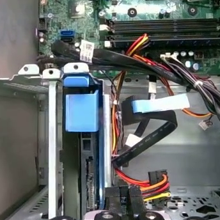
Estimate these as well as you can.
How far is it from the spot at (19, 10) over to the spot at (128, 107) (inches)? 7.8
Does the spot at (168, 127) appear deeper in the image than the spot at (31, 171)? no
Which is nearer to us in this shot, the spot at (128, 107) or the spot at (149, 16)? spot at (128, 107)
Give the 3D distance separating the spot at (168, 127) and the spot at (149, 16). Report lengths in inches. 7.2
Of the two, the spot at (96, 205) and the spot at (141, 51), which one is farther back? spot at (141, 51)
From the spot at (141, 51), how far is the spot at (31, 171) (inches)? 7.5
